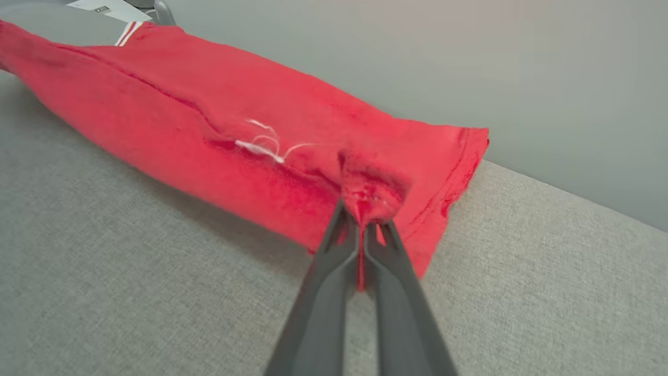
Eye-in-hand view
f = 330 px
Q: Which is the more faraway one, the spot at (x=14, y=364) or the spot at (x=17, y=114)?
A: That would be the spot at (x=17, y=114).
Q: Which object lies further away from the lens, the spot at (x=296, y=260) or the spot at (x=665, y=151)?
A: The spot at (x=665, y=151), I'd say.
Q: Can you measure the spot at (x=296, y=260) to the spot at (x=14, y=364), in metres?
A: Close to 0.168 m.
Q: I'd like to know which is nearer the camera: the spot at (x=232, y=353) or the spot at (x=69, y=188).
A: The spot at (x=232, y=353), it seems.
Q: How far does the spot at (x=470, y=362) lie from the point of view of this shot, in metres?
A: About 0.189 m from the camera.
